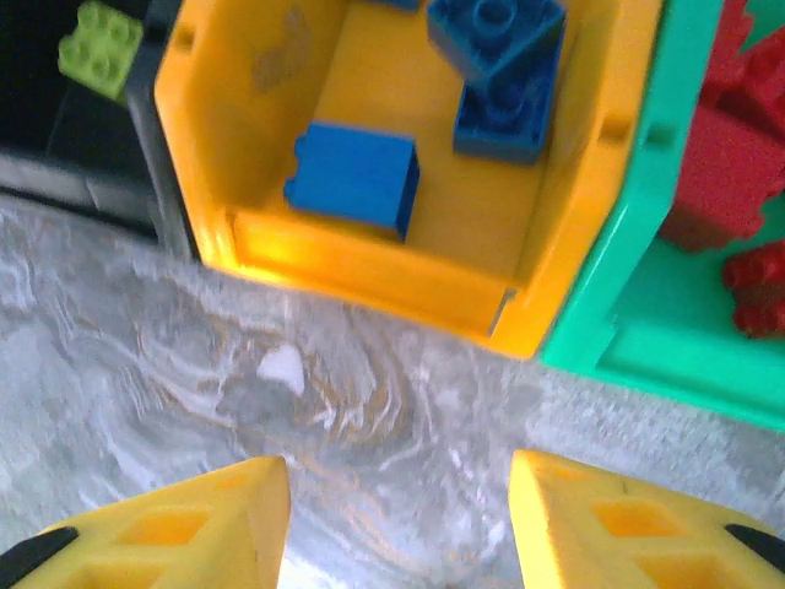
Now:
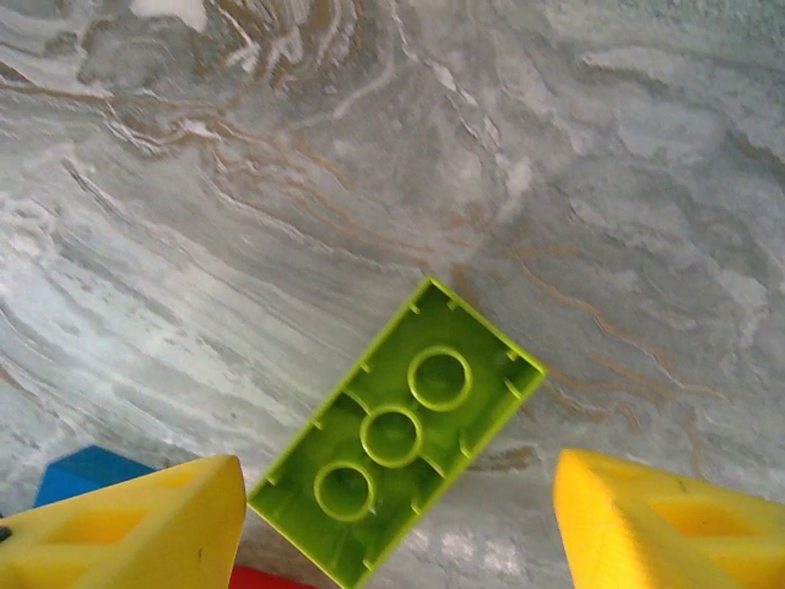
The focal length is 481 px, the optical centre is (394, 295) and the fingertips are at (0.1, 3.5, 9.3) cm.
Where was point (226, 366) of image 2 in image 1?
out of view
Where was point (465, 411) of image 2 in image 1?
out of view
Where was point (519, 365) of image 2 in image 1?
out of view
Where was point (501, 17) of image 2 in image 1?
[495, 424]
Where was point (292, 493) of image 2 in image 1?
out of view
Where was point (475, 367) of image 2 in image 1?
out of view
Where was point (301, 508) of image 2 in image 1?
out of view
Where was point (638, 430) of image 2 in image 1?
out of view
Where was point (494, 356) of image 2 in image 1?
out of view
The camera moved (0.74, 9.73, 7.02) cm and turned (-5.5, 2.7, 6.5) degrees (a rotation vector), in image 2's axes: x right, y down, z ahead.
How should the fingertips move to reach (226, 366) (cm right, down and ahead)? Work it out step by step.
In image 1: out of view, so can't triangulate
Depth by eye ≈ 12.7 cm
Right of the camera = (x - centre x) * depth / focal length = (226 - 394) * 12.7 / 481 = -4.4 cm
Down from the camera = (y - centre y) * depth / focal length = (366 - 295) * 12.7 / 481 = 1.9 cm
Offset = (right, down, depth) - fingertips = (-4.4, 1.9, 12.7) - (0.1, 3.5, 9.3) = (-4.5, -1.6, 3.4) cm
If I closed now, would that point be between the fingertips? no
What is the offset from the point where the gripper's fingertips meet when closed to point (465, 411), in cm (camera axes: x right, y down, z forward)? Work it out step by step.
In image 1: out of view, so can't triangulate
Depth by eye ≈ 10.5 cm
Right of the camera = (x - centre x) * depth / focal length = (465 - 394) * 10.5 / 481 = 1.5 cm
Down from the camera = (y - centre y) * depth / focal length = (411 - 295) * 10.5 / 481 = 2.5 cm
Offset = (right, down, depth) - fingertips = (1.5, 2.5, 10.5) - (0.1, 3.5, 9.3) = (1.4, -1.0, 1.2) cm
If I closed now, would that point be between the fingertips? maybe
